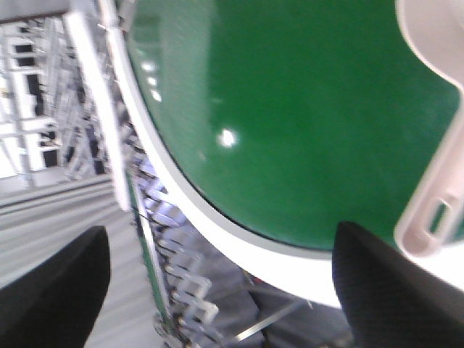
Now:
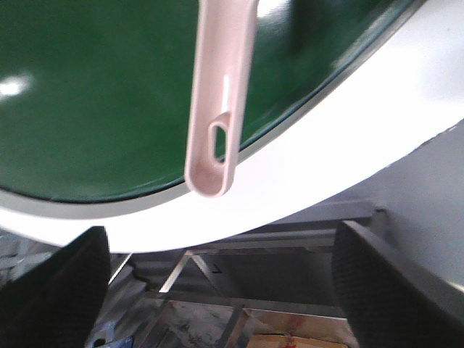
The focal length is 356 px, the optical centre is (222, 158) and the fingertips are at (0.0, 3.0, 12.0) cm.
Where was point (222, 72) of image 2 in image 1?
[460, 167]
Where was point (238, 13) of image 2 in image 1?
out of view
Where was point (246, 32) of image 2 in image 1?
out of view
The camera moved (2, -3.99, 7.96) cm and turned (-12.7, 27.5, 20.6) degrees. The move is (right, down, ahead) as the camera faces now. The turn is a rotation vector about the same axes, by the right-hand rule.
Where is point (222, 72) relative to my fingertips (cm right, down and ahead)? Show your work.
In image 1: (460, 167)
Lens distortion: small, but there's too little parallax to triangulate reliably
Estimated depth ~ 20.3 cm
Right of the camera = (x - centre x) * depth / focal length = (222 - 222) * 20.3 / 356 = 0.0 cm
Down from the camera = (y - centre y) * depth / focal length = (72 - 158) * 20.3 / 356 = -4.9 cm
Offset = (right, down, depth) - fingertips = (0.0, -4.9, 20.3) - (0.0, 3.0, 12.0) = (0.0, -7.9, 8.3) cm
Between the fingers? no
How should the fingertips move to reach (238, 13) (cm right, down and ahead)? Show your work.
In image 1: out of view, so can't triangulate
Estimated depth ~ 18.8 cm
Right of the camera = (x - centre x) * depth / focal length = (238 - 222) * 18.8 / 356 = 0.8 cm
Down from the camera = (y - centre y) * depth / focal length = (13 - 158) * 18.8 / 356 = -7.7 cm
Offset = (right, down, depth) - fingertips = (0.8, -7.7, 18.8) - (0.0, 3.0, 12.0) = (0.8, -10.7, 6.8) cm
Between the fingers? no
